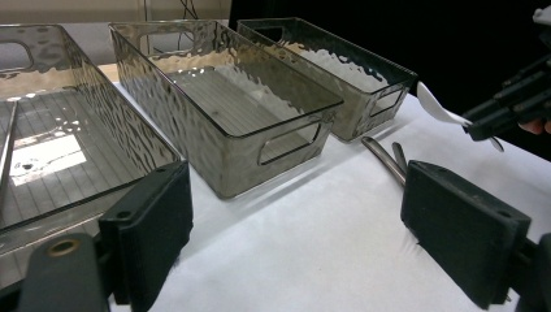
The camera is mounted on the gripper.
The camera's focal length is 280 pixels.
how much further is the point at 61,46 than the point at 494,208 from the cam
24.9 centimetres
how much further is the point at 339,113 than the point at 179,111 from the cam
10.5 centimetres
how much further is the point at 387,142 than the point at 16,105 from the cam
10.9 centimetres
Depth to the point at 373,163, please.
36.4 centimetres
